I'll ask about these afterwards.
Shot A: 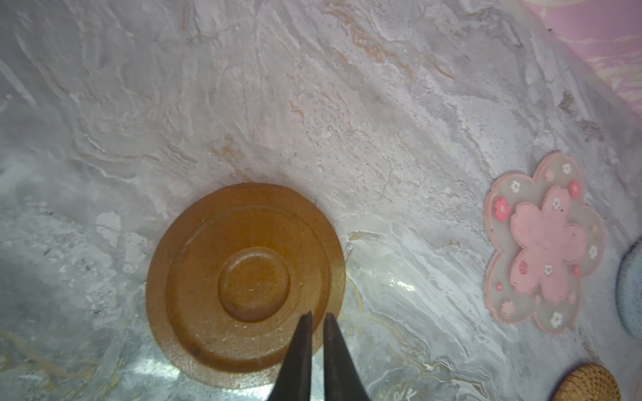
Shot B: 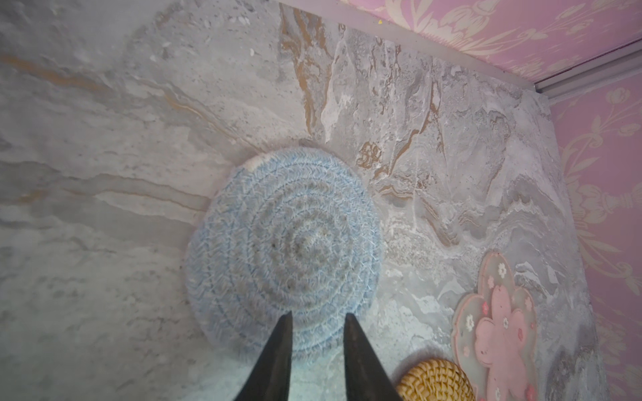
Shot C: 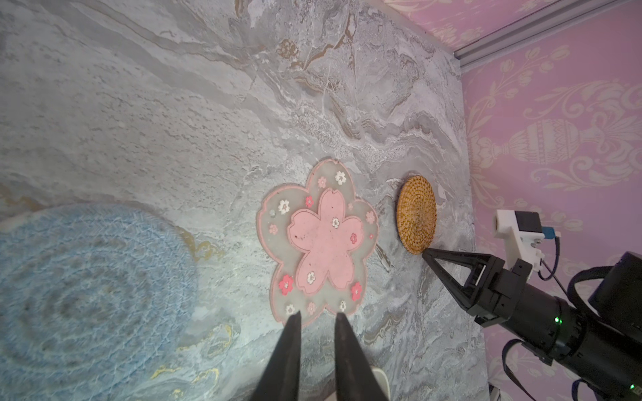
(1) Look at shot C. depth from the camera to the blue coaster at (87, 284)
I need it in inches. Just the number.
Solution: 4.7
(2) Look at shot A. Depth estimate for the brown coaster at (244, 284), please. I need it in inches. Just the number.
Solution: 5.2
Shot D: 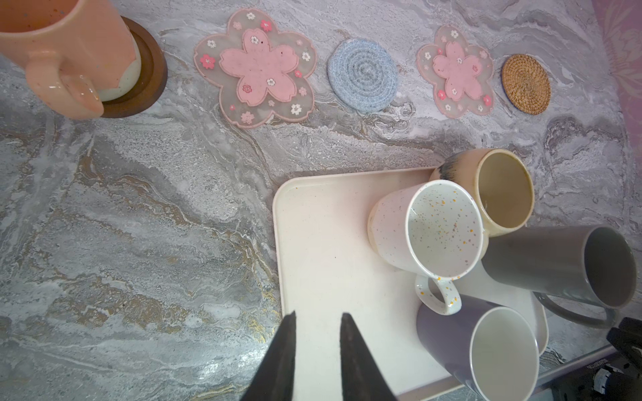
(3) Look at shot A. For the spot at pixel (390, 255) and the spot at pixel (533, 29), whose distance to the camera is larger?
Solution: spot at pixel (533, 29)
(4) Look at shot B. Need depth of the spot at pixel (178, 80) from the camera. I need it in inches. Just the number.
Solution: 4.1
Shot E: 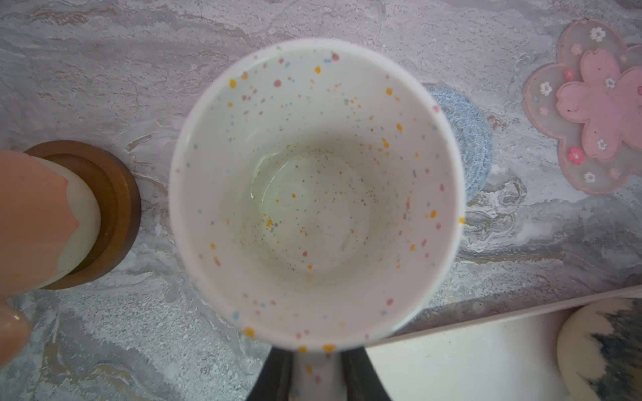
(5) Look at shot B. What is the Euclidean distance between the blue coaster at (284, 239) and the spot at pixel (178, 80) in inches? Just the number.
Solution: 3.3
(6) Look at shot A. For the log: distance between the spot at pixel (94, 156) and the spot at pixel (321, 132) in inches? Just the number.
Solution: 4.9
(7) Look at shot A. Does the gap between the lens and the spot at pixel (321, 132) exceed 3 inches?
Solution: Yes.
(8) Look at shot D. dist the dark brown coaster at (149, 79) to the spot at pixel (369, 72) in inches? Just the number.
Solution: 10.9
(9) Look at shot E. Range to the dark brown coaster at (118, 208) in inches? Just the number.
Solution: 7.0
